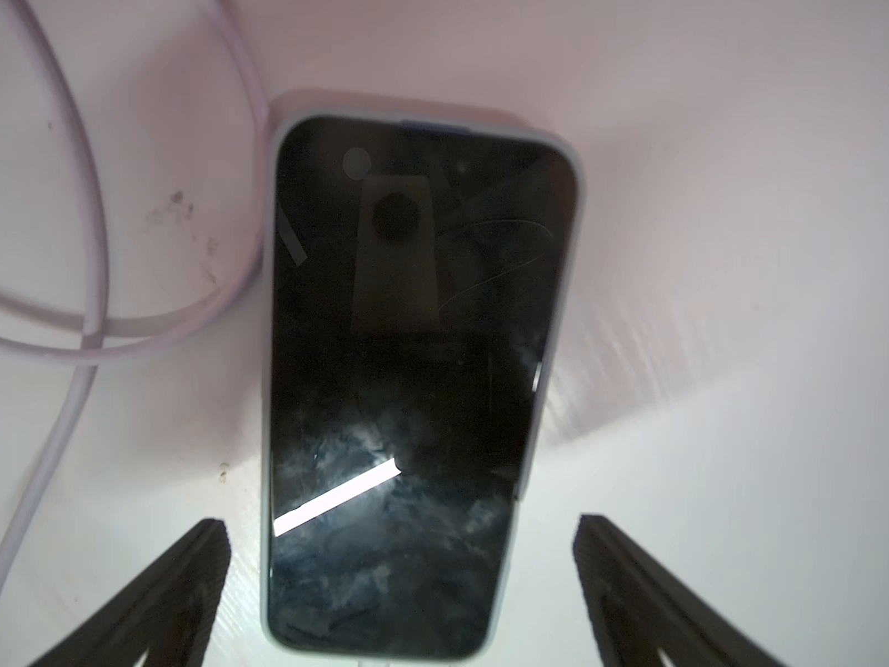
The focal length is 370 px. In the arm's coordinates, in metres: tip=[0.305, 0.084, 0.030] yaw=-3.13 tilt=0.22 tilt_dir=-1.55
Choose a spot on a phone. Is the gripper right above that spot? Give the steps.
Phone: at (418, 376)
Going straight down, the gripper lands at: (399, 506)
Gap right in the picture ≈ 0.004 m
Gap up in the picture ≈ 0.037 m
Picture right, in the arm's axes = (cos(yaw), sin(yaw)) = (cos(-3.13), sin(-3.13)) = (-1.000, -0.012)
Picture up, in the arm's axes = (-sin(yaw), cos(yaw)) = (0.012, -1.000)
Move = gap right × picture right + gap up × picture up = 0.004 × (-1.000, -0.012) + 0.037 × (0.012, -1.000) = (-0.004, -0.037) m
Target = tip + move = (0.305, 0.084) + (-0.004, -0.037) = (0.301, 0.047) m
Length of the move = √((-0.004)² + (-0.037)²) = 0.037 m
Lined up (within 0.02 m)? 0.037 ≥ 0.02, so no
